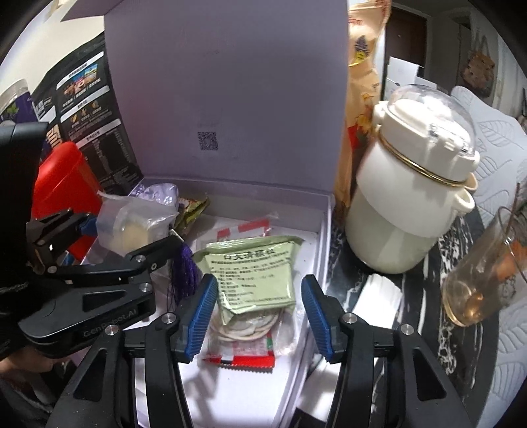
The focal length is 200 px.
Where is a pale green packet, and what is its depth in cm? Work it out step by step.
Location: (251, 269)
Endpoints: (245, 238), (263, 309)
Span in pixels = sqrt((263 - 245)^2 + (309 - 238)^2) = 73 px
True span ≈ 4.8 cm
Depth = focal length * true span / span in pixels = 200 * 4.8 / 73 = 13.2 cm
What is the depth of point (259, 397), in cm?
11.7
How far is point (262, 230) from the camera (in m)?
0.20
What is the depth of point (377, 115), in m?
0.11
